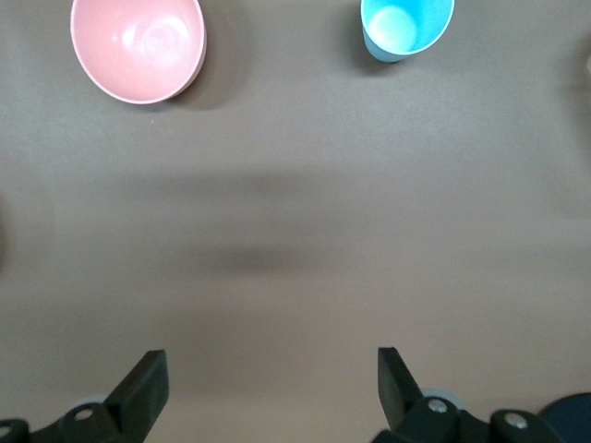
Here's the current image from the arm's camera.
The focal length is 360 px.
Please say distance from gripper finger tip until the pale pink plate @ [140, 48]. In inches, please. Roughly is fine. It measures 15in.
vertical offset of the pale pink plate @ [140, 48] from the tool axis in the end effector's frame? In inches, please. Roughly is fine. Shift 9in up.
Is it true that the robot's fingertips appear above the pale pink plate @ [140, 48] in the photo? No.
